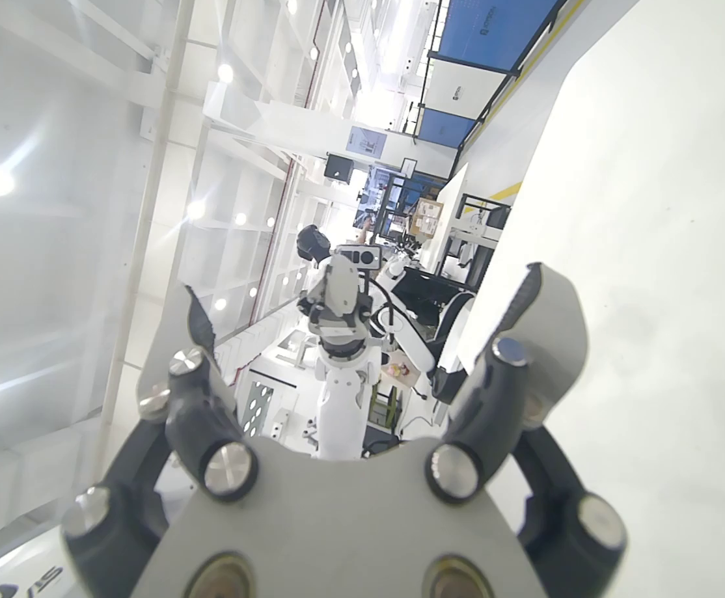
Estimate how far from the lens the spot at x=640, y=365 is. Estimated at 23.8 cm.
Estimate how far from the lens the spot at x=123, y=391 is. Estimated at 461.2 cm.
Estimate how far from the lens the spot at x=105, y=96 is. Estimated at 311.8 cm.
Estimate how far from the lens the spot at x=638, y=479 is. Estimated at 21.8 cm.
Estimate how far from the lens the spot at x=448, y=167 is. Estimated at 450.6 cm.
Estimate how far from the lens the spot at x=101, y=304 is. Estimated at 400.0 cm.
